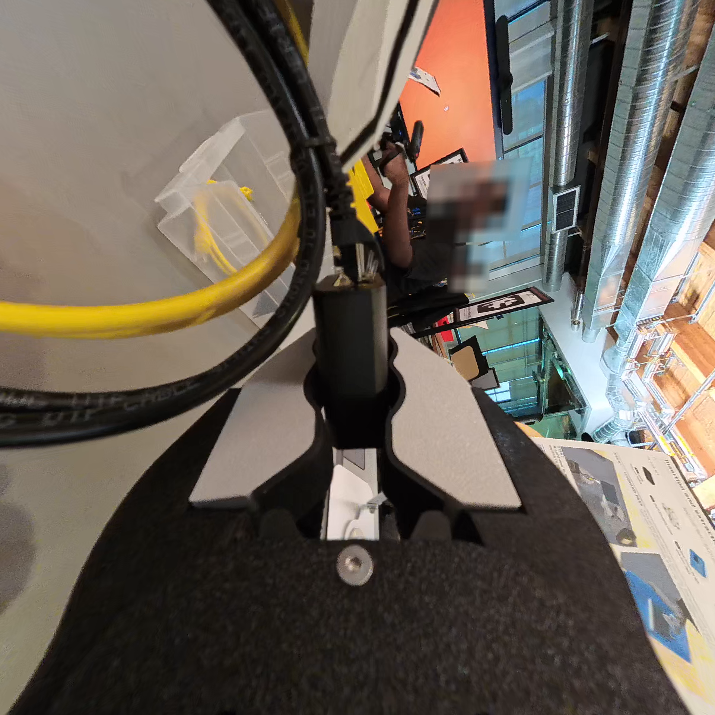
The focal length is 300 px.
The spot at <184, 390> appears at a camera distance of 0.2ft.
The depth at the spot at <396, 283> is 4.6ft.
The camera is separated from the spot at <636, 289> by 11.2ft.
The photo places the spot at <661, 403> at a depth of 12.9ft.
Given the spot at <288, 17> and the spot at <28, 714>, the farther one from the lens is the spot at <288, 17>.
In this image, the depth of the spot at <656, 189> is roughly 10.6ft.
